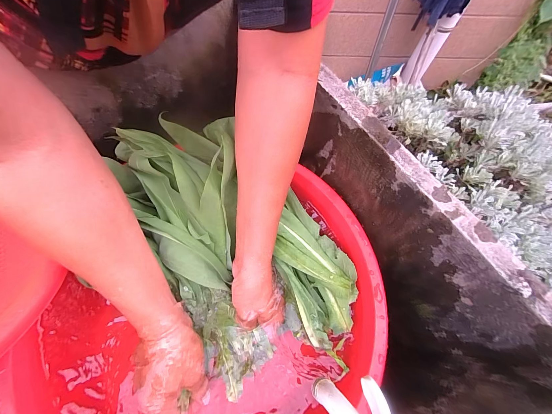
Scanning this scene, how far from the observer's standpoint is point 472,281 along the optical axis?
0.26m

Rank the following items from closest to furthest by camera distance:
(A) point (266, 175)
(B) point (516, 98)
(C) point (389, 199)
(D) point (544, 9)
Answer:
(A) point (266, 175) < (C) point (389, 199) < (B) point (516, 98) < (D) point (544, 9)

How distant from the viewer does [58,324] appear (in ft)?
0.95

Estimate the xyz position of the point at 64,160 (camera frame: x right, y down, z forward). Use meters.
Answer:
(-0.169, -0.037, 0.203)

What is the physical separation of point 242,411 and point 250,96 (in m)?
0.34

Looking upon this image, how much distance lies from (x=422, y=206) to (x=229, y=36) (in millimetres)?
394

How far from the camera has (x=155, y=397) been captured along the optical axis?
0.875ft

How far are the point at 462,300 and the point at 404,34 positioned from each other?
1035mm

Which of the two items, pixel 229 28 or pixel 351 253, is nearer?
pixel 351 253

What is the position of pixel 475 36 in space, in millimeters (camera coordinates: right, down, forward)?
(743, -638, 987)

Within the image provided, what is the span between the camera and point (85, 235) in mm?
214

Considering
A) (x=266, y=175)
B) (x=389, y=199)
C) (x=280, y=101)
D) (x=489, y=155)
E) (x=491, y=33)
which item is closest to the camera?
(x=280, y=101)

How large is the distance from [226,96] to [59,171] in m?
0.36

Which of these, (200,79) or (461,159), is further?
(461,159)

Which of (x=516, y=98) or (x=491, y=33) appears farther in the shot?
(x=491, y=33)

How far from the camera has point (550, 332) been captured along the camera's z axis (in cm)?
22.5

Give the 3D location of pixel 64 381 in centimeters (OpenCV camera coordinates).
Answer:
(-22.3, 18.3, 27.1)

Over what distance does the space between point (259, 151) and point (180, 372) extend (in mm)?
242

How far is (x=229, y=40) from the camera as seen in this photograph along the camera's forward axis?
43.3 centimetres

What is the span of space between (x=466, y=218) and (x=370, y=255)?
0.10 metres

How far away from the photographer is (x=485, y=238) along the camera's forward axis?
253 mm

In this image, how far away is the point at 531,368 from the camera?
9.40 inches

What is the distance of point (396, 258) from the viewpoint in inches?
13.14
